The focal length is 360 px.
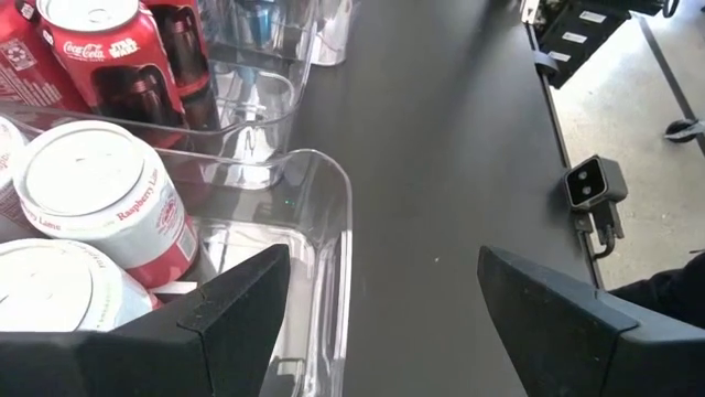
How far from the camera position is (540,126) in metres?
0.435

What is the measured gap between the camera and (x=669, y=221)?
1470mm

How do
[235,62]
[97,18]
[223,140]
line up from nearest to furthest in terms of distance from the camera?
[97,18] < [223,140] < [235,62]

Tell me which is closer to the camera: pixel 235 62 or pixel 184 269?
pixel 184 269

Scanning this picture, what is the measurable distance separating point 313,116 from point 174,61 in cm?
13.6

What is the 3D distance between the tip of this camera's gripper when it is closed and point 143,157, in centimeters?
15.1

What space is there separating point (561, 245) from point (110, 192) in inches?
14.86

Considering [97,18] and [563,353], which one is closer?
[563,353]

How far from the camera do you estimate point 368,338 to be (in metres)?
0.280

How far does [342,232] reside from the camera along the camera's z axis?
0.704ft

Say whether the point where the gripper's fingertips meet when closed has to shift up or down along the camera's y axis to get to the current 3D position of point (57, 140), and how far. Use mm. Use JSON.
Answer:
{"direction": "up", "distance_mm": 51}

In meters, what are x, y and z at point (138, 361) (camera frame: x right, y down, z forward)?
(-0.028, 0.020, 0.045)

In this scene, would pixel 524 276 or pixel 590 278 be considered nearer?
pixel 524 276

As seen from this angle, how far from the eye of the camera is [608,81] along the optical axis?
183.5 centimetres

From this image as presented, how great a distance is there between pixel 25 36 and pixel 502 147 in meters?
0.419

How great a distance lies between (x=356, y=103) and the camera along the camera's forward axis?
1.294 feet

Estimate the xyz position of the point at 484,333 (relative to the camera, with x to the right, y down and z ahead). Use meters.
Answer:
(0.108, 0.110, 0.299)

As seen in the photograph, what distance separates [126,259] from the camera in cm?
19.7

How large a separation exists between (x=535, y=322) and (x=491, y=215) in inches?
11.45

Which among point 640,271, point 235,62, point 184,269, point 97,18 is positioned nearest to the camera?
point 97,18

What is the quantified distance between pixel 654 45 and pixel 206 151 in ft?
8.983

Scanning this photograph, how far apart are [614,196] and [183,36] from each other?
419 mm

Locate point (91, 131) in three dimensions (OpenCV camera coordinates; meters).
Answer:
(-0.139, -0.037, 0.187)

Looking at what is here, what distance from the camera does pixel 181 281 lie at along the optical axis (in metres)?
0.268

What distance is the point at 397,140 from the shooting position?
14.96 inches

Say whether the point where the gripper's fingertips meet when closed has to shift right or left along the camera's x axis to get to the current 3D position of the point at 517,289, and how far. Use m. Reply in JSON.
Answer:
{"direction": "right", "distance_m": 0.030}

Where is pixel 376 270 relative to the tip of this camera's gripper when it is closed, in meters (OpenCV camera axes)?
(0.008, 0.040, 0.198)
